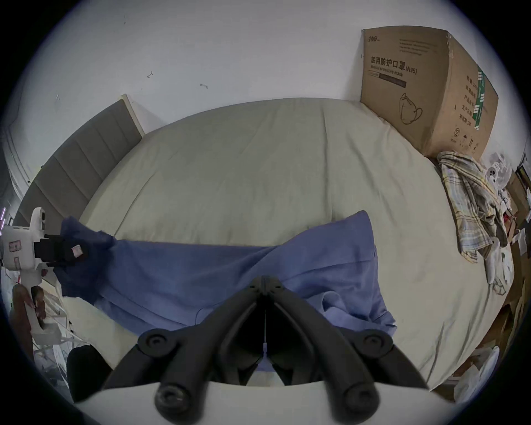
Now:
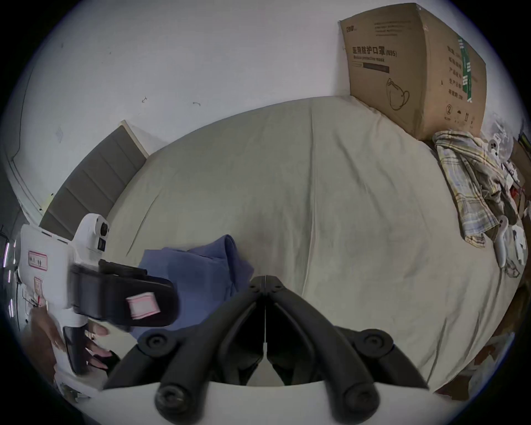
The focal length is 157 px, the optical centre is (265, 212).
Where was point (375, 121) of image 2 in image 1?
[385, 131]
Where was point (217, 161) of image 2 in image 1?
[223, 145]
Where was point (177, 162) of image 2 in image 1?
[176, 142]
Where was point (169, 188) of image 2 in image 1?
[167, 169]
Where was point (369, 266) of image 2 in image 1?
[383, 270]
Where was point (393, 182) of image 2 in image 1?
[403, 192]
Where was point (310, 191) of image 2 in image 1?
[326, 189]
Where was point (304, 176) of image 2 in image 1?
[320, 173]
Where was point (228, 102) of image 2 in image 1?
[237, 89]
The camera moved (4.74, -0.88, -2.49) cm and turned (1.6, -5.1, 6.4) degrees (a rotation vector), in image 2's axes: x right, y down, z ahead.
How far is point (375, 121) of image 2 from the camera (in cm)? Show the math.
Same point in image 1: (385, 131)
Lens distortion: too large to triangulate
Depth ≈ 41.4 cm
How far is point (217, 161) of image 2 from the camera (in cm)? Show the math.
Same point in image 1: (223, 145)
Lens distortion: too large to triangulate
Depth ≈ 47.3 cm
